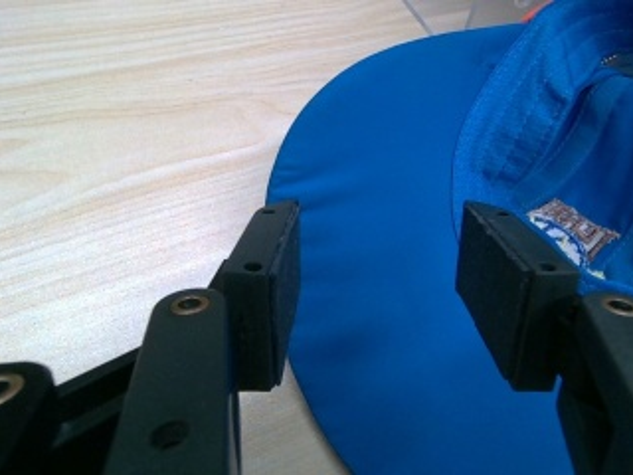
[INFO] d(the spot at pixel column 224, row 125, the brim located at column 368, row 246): 8.0 cm.
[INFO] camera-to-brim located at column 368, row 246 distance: 14.9 cm.
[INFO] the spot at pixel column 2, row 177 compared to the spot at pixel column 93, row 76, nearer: The spot at pixel column 2, row 177.
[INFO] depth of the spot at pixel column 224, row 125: 18.0 cm.
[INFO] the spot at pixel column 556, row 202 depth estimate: 15.7 cm.
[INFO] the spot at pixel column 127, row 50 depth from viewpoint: 19.9 cm.
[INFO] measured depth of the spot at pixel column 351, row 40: 21.4 cm.
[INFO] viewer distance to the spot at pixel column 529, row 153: 15.8 cm.
